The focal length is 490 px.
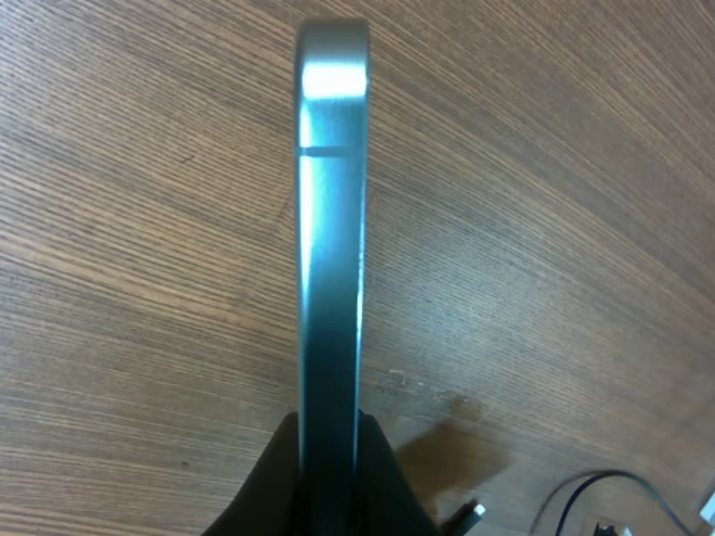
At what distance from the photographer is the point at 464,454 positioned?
0.34m

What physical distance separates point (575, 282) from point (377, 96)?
0.616 feet

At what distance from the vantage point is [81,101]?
19.0 centimetres

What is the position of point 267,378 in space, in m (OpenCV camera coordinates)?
(-0.049, 0.060, 0.260)

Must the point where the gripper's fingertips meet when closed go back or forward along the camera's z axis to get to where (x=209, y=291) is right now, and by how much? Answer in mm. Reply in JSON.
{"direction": "forward", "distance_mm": 139}

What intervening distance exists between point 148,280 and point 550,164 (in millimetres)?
232

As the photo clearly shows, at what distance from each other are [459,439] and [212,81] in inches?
10.59

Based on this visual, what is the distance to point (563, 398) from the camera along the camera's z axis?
36.0 centimetres

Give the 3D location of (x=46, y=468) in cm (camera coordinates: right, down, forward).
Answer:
(-15.3, 9.9, 22.8)

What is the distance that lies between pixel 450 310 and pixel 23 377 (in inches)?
8.89

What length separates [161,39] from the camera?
194mm

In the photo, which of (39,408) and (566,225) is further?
(566,225)

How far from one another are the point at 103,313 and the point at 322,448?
0.19 meters

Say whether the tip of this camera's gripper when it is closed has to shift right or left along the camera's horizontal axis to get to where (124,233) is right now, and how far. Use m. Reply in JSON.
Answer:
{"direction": "left", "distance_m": 0.099}

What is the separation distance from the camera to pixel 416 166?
257 mm

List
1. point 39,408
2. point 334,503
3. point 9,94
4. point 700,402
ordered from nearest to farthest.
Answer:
point 334,503
point 9,94
point 39,408
point 700,402

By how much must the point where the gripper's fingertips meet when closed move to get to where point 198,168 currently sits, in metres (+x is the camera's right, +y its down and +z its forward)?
(-0.066, -0.079, 0.120)

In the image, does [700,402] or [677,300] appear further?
[700,402]

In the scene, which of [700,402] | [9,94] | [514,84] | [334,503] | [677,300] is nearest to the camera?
[334,503]

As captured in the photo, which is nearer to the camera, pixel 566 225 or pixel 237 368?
pixel 237 368

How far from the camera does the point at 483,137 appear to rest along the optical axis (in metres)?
0.27

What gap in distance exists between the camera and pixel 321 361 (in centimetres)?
6.3

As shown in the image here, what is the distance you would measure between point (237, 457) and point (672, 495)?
0.42 m

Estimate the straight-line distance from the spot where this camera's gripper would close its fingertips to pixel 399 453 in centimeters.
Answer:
23.8

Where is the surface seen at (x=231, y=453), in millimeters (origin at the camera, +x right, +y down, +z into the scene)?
(-71, 104, 266)

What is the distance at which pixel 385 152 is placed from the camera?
0.812 ft

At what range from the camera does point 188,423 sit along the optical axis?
250mm
